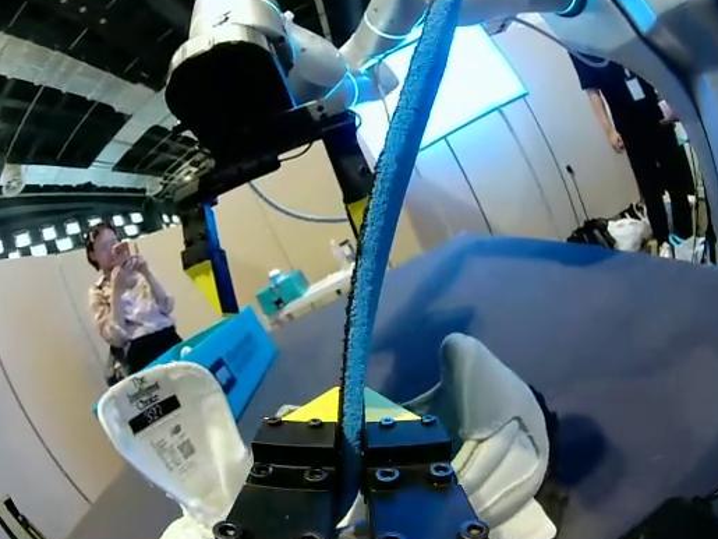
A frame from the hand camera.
the surface at (331,196)-the surface at (140,419) closer to camera:
The surface at (140,419).
the surface at (147,309) depth value:
1097 mm.
3D dist the surface at (331,196) to the surface at (147,309):
1550 mm.
camera depth of the surface at (555,90):
1690 mm.
Euclidean the surface at (555,90)–the surface at (158,270):
3774 mm.
farther from camera (the surface at (170,87) vs the surface at (495,253)):
The surface at (495,253).
range to the surface at (158,270):
2219 mm.
